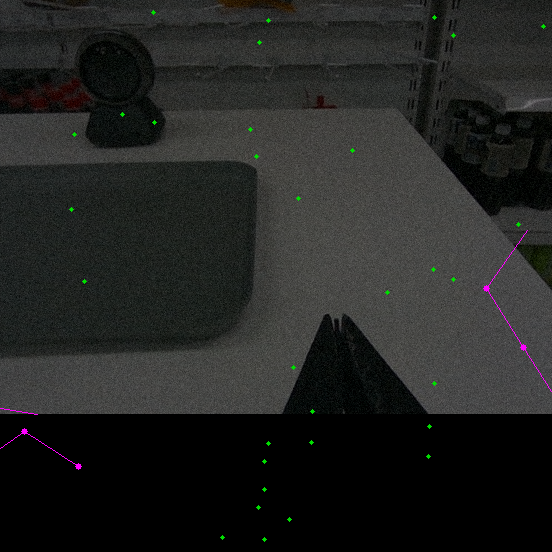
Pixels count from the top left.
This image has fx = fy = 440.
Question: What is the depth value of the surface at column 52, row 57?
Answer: 46.3 inches.

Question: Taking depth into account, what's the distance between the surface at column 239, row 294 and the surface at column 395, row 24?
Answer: 40.6 inches.

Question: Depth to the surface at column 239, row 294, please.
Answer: 12.3 inches.

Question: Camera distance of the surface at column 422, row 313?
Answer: 11.7 inches.

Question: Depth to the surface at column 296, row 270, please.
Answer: 13.5 inches.

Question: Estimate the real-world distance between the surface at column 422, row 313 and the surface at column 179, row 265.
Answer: 7.2 inches.

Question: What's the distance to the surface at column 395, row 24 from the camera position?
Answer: 44.6 inches.

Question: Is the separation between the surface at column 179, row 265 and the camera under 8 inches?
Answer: No.

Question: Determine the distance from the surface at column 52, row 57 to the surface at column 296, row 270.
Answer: 43.8 inches.

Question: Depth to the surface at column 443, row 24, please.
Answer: 44.7 inches.

